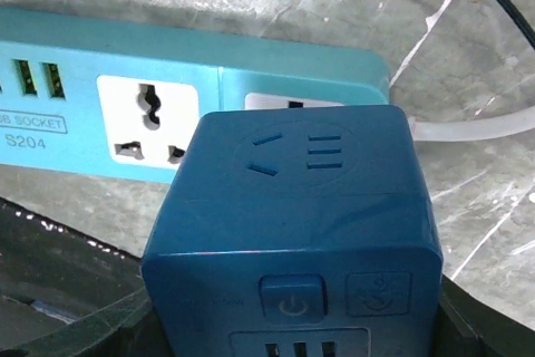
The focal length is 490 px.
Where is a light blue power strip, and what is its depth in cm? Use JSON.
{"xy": [67, 94], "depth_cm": 16.2}
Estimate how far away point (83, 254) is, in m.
0.248
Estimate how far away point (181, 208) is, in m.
0.103
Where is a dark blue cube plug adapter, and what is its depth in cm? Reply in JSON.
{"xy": [293, 259], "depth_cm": 9.3}
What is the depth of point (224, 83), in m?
0.157
